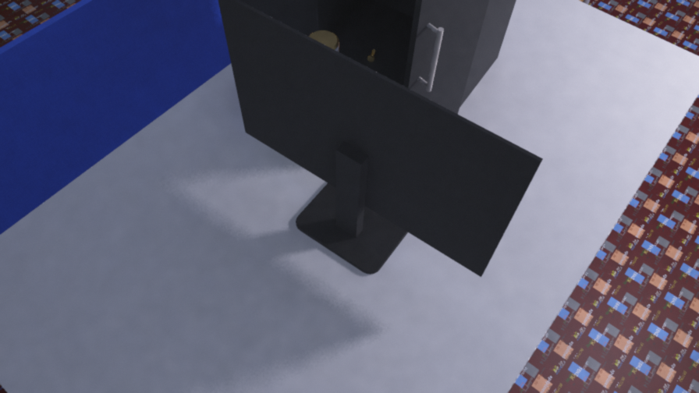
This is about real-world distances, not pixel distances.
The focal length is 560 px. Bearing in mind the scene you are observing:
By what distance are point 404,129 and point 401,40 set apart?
29.80 inches

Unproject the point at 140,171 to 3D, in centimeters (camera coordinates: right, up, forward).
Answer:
(-49.2, 5.8, 131.2)

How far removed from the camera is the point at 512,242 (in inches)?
48.52

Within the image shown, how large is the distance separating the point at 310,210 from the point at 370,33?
1.993 feet

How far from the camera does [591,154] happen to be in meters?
1.371

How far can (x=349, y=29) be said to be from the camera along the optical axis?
5.207 ft

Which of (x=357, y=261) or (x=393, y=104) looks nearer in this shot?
(x=393, y=104)

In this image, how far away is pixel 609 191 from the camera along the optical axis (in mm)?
1313

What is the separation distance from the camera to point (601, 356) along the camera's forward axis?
1.943 m

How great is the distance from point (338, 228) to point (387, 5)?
769mm

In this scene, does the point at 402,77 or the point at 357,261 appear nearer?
the point at 357,261

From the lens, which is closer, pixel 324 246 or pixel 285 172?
pixel 324 246

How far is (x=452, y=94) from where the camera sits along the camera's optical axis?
131.6 centimetres

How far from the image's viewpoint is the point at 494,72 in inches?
59.75

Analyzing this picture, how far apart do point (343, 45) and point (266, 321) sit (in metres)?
0.810

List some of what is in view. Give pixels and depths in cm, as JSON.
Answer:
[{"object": "monitor", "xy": [376, 148], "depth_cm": 97.5}]

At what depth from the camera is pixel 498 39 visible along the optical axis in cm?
144.3

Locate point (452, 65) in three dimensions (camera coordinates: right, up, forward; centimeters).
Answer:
(22.3, 28.4, 121.4)
